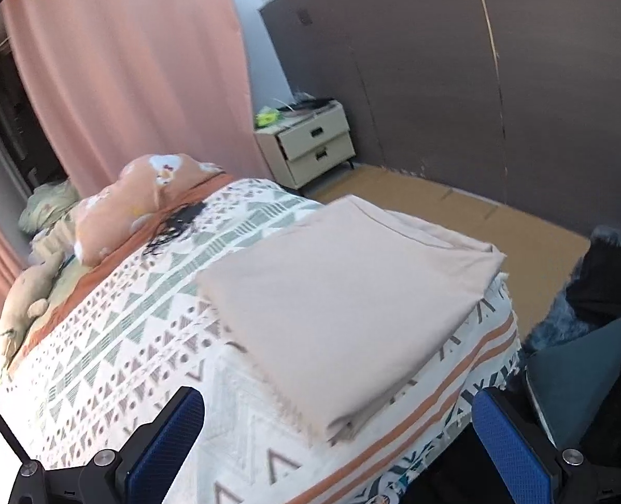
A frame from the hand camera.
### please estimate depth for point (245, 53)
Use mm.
1596

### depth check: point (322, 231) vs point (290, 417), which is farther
point (322, 231)

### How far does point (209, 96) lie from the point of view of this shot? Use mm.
1656

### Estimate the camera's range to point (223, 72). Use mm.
1638

